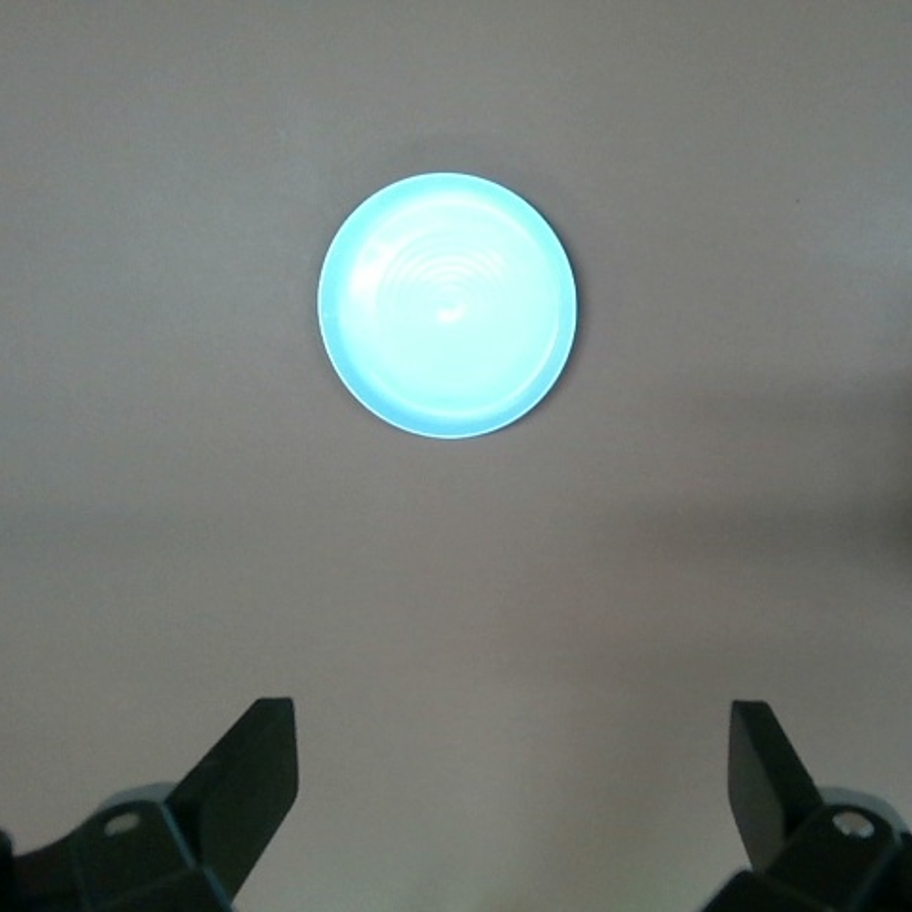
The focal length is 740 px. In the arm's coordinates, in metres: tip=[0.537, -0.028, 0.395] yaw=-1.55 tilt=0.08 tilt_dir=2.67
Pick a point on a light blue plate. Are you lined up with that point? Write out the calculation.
Light blue plate: pixel (445, 295)
Spot straight below the gripper: (565, 463)
Offset right in the picture ≈ -0.083 m
Offset up in the picture ≈ 0.127 m
Picture right, in the arm's axes = (cos(yaw), sin(yaw)) = (cos(-1.55), sin(-1.55)) = (0.021, -1.000)
Picture up, in the arm's axes = (-sin(yaw), cos(yaw)) = (1.000, 0.021)
Move = offset right × picture right + offset up × picture up = -0.083 × (0.021, -1.000) + 0.127 × (1.000, 0.021) = (0.125, 0.086) m
Target = tip + move = (0.537, -0.028) + (0.125, 0.086) = (0.662, 0.058) m
Length of the move = √(0.125² + 0.086²) = 0.152 m
Lined up (within 0.02 m)? 0.152 ≥ 0.02, so no
